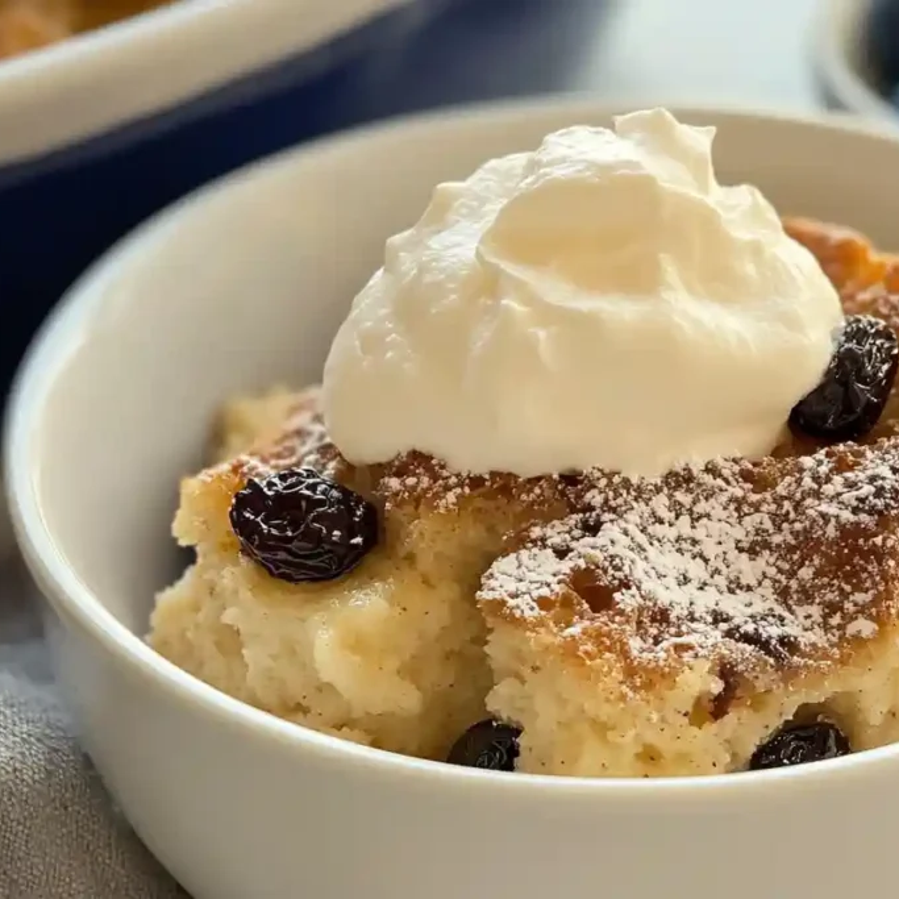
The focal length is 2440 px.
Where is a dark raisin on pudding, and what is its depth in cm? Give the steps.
Pixel: (303, 525)
Endpoints: (229, 512), (378, 540)
Apparent size = √((378 - 229)² + (540 - 512)²) = 152 px
Actual size ≈ 1.4 cm
Depth = focal length × actual size / apparent size = 2440 × 1.4 / 152 = 22.5 cm
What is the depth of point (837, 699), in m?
0.210
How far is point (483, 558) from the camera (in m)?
0.221
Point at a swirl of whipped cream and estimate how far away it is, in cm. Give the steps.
Pixel: (582, 316)
Endpoints: (328, 363), (821, 271)
Apparent size = √((821 - 328)² + (363 - 271)²) = 502 px
Actual size ≈ 4.6 cm
Depth = focal length × actual size / apparent size = 2440 × 4.6 / 502 = 22.4 cm
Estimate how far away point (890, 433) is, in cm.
22.9
